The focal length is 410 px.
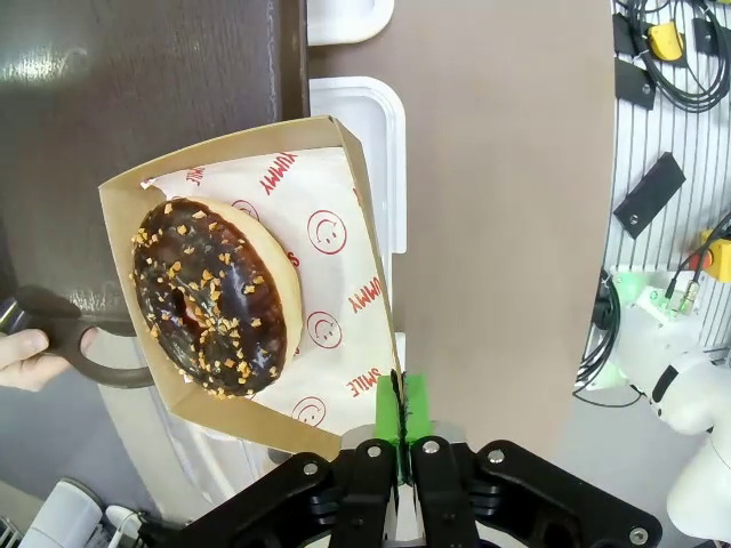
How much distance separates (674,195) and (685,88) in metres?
0.187

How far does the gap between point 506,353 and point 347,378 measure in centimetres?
38.4

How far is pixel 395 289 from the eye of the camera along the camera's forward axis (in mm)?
477

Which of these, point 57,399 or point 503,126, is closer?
point 503,126

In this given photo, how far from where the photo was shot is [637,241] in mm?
586

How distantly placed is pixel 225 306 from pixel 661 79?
0.665 meters

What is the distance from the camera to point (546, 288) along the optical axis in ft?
1.544

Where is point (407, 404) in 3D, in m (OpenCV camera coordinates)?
(0.014, 0.041, 0.131)

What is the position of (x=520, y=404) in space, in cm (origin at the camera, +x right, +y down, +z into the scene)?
(21.9, 17.6, 53.8)

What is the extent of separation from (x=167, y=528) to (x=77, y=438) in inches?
32.61

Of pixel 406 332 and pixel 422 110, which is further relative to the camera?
pixel 406 332

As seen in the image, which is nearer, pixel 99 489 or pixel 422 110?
pixel 422 110

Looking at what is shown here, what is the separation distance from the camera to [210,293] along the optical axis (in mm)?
143

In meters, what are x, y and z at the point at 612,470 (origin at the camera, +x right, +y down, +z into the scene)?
(1.029, 0.794, 1.375)

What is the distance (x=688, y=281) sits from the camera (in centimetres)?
57.2

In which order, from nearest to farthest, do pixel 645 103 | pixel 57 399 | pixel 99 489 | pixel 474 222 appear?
pixel 474 222 < pixel 645 103 < pixel 57 399 < pixel 99 489

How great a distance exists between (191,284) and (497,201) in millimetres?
367

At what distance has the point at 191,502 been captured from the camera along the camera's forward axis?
6.609ft

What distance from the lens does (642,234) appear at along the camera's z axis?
581 millimetres

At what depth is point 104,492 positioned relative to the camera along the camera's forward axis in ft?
6.838

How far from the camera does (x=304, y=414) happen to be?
0.191 meters

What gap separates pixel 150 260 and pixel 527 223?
1.310 feet

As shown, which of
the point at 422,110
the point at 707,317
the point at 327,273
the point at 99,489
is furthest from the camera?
the point at 99,489
